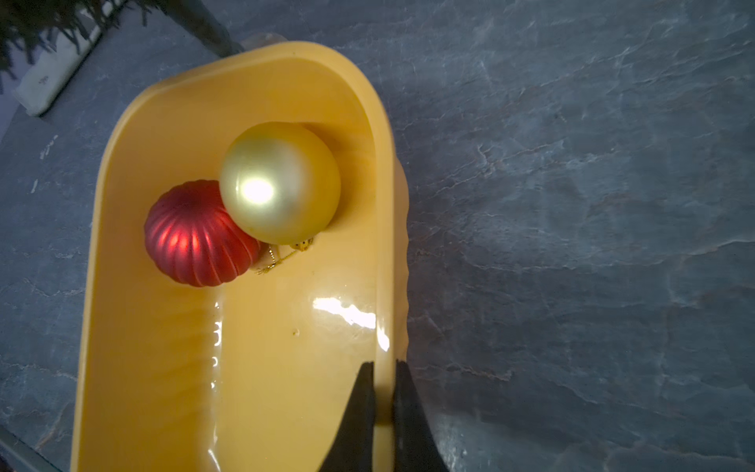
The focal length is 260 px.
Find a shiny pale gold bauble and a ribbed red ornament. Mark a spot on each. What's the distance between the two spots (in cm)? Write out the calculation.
Shiny pale gold bauble: at (279, 174), depth ≈ 12.2 cm
Ribbed red ornament: at (200, 249), depth ≈ 13.8 cm
Difference across the image ≈ 5.8 cm
Depth difference = 13.8 - 12.2 = 1.6 cm
Total distance = √(difference across the image² + depth difference²) = √(5.8² + 1.6²) = 6.0 cm
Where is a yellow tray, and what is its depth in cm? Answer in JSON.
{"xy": [218, 374], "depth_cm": 17.8}
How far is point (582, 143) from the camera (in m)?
0.16
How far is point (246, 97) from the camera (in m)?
0.14
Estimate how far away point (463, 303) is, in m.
0.16
